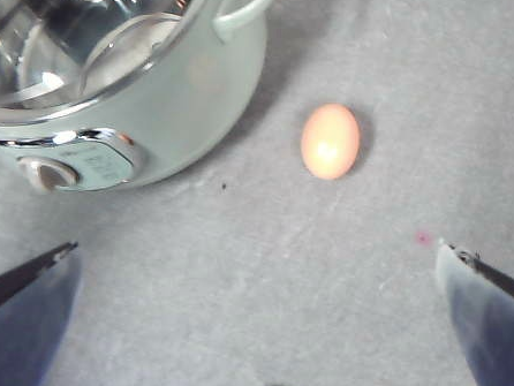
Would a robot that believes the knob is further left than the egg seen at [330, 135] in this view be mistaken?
no
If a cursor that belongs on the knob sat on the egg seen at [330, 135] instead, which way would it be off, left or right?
right
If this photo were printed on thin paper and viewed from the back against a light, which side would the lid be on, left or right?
right
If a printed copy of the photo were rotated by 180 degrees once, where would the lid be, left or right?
right
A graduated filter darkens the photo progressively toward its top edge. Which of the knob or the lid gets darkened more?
the lid
